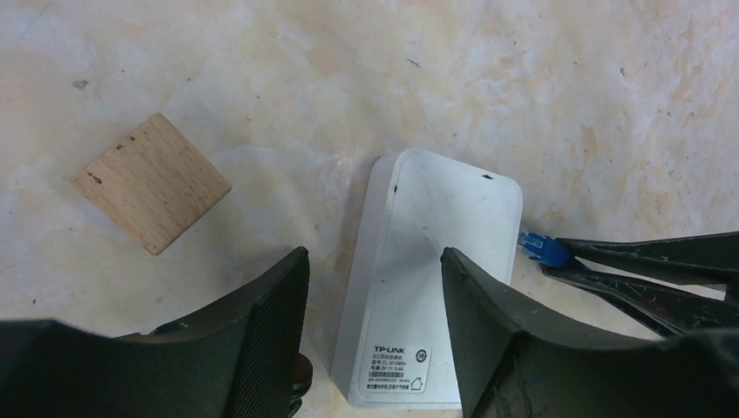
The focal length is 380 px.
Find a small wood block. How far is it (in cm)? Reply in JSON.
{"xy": [152, 183], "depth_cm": 10.5}
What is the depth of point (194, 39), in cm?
13.7
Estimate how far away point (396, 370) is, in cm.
14.7
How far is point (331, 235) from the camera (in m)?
0.159
